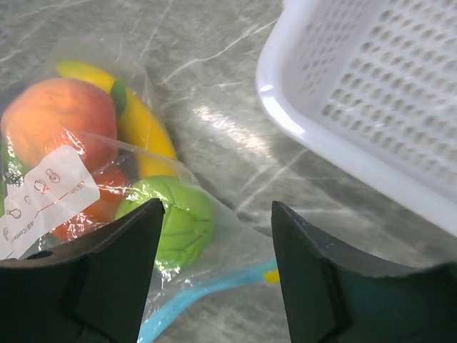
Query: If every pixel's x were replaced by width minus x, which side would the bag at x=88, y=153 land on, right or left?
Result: right
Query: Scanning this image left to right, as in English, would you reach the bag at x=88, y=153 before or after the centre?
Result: before
